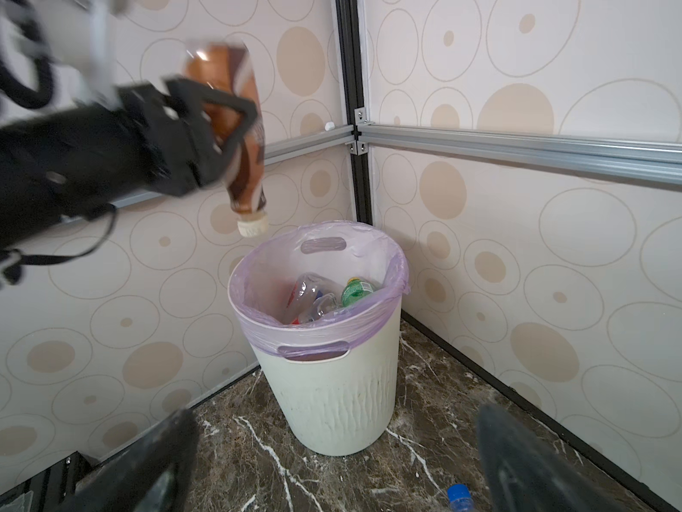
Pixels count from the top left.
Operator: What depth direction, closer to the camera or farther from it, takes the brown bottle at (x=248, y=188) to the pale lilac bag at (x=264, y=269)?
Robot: farther
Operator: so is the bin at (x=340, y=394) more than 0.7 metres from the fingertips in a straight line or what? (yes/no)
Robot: no
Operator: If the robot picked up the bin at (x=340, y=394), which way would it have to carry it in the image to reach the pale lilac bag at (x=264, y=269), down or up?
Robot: up
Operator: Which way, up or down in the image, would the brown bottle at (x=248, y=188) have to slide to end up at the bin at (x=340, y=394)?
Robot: down
